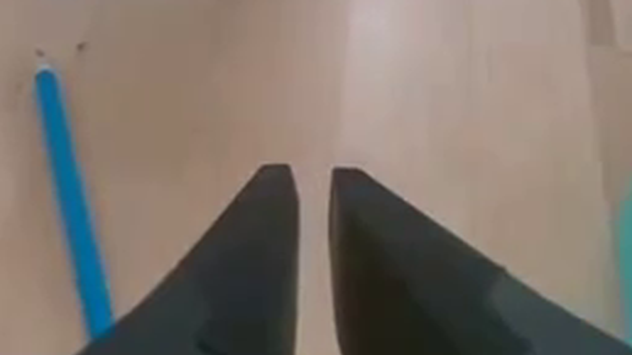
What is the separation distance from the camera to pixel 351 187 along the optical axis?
10.2cm

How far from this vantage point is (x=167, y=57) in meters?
0.275

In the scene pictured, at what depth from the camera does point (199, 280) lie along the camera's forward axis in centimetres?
7.3

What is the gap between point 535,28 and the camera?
0.323 metres

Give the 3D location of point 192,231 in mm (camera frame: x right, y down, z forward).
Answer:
(-37, 16, 239)

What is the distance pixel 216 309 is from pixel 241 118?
0.203 m

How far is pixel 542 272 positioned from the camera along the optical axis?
257mm

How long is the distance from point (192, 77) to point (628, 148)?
0.510 feet

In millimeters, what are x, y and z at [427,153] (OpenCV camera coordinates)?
(37, -9, 276)

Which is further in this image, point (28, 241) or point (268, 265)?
point (28, 241)

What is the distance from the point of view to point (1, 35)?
0.871ft

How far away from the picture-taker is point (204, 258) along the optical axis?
0.256 ft

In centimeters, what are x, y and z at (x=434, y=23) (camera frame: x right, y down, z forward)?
(4.5, -6.0, 31.2)

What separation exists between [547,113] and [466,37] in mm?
42

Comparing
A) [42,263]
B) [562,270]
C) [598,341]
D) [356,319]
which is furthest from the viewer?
[562,270]

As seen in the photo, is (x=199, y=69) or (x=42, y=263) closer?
(x=42, y=263)

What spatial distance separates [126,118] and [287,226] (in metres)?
0.180

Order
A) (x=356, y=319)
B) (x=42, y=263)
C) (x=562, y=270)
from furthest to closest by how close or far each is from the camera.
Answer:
(x=562, y=270), (x=42, y=263), (x=356, y=319)

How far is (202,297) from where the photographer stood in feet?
0.229

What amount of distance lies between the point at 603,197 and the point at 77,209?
0.566 ft

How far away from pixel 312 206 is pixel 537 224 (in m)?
0.074

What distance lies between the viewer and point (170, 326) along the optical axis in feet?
0.211
